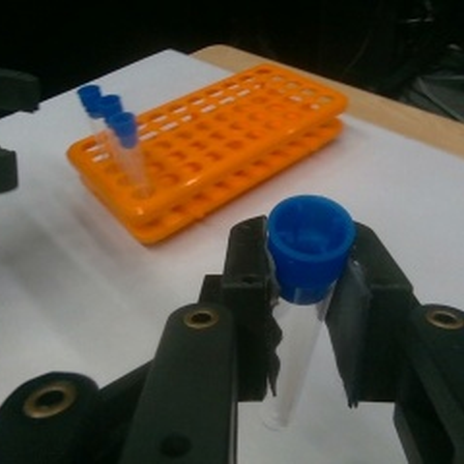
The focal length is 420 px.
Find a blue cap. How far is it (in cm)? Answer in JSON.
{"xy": [312, 232], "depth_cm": 9.4}
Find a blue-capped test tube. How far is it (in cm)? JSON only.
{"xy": [122, 120], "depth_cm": 27.4}
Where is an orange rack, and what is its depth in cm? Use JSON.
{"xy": [234, 130], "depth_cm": 37.0}
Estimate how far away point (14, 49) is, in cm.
88.2
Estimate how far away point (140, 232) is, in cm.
32.2
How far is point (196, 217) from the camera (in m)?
0.34
